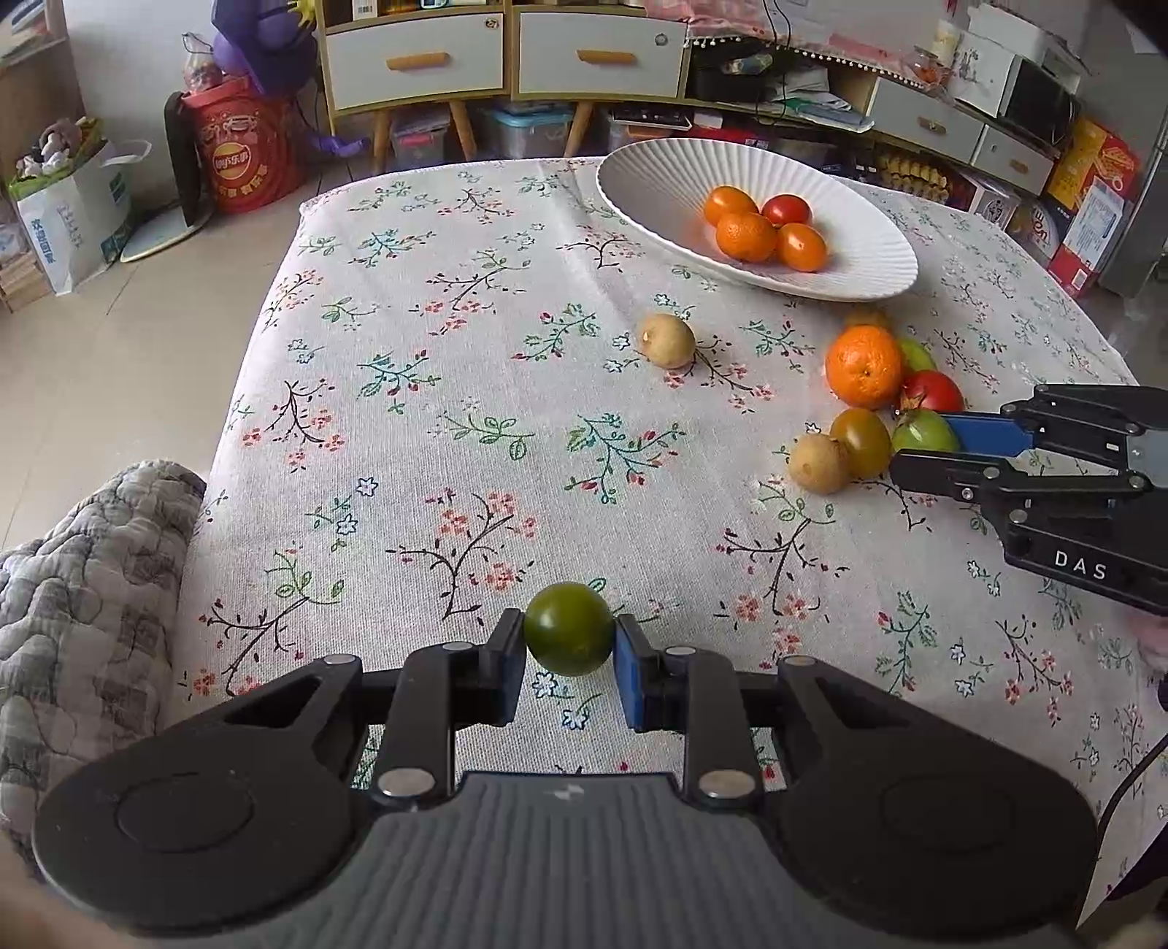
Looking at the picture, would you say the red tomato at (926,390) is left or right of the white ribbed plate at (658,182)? right
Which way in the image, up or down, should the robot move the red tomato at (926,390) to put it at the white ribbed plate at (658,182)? up
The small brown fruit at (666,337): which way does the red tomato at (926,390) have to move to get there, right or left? left
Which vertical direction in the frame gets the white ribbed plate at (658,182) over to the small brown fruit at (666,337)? down
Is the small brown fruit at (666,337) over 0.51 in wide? yes
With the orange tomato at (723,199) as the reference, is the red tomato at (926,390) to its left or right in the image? right
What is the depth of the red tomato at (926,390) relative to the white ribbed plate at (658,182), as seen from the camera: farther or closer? closer
